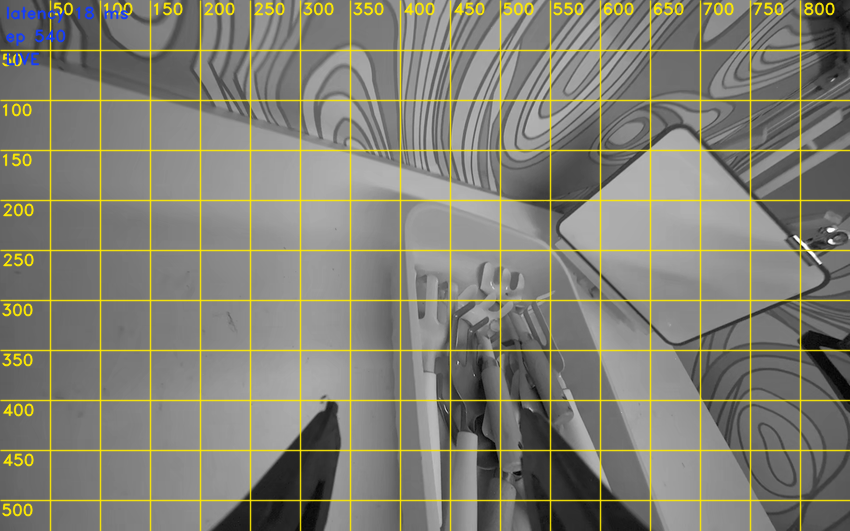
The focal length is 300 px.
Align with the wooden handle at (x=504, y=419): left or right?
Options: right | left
right
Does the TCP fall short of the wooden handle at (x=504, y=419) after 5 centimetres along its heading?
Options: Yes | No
Yes
